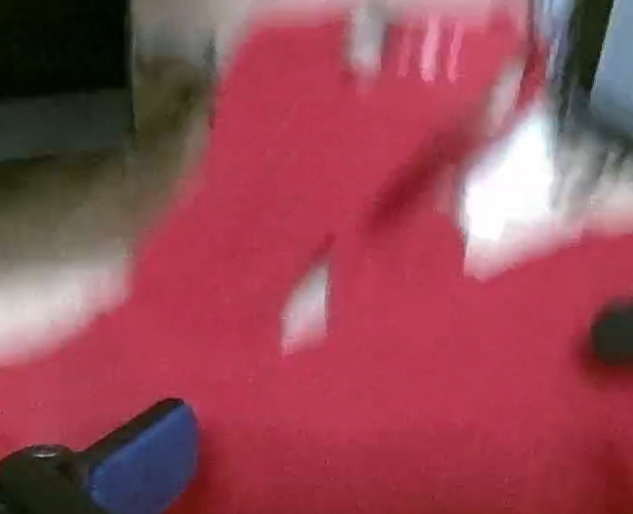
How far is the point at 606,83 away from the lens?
1.676 ft

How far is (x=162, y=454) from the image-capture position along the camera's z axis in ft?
0.405

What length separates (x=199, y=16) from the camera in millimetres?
453

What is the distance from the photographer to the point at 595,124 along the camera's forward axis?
1.628ft

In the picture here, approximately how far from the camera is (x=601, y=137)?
485mm

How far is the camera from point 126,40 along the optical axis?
9.88 inches

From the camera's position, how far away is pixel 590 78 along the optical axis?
0.517 meters

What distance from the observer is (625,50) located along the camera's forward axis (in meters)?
0.491

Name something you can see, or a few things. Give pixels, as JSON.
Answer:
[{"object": "red garment", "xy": [400, 309]}]
